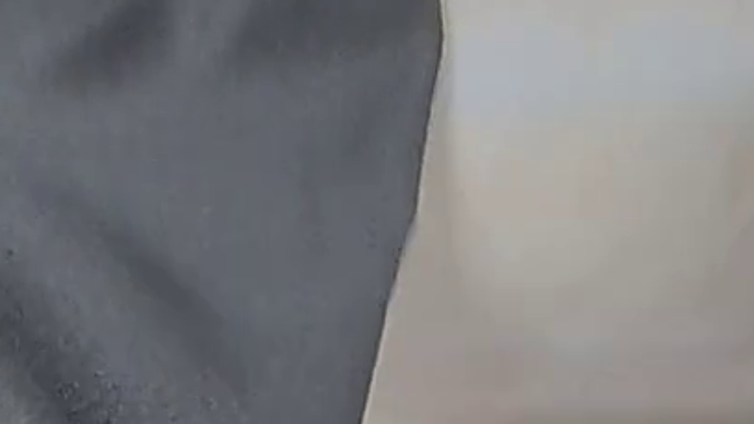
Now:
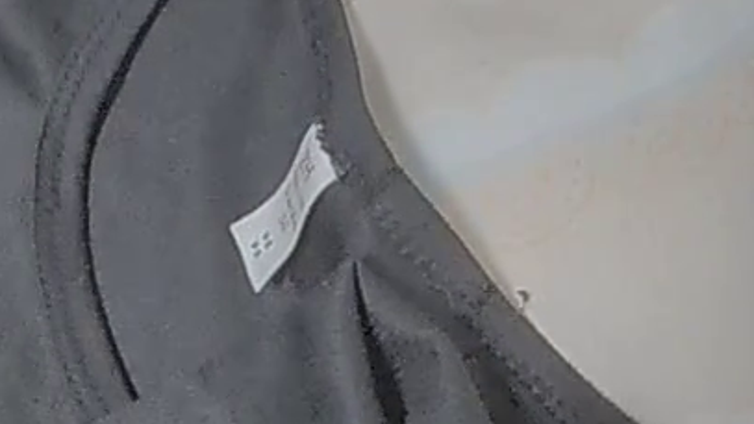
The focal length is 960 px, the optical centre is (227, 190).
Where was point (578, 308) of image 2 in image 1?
out of view
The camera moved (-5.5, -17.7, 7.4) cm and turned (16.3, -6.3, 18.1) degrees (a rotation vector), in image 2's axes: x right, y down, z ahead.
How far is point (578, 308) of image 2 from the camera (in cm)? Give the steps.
In image 1: out of view, so can't triangulate
Depth by eye ≈ 17.2 cm
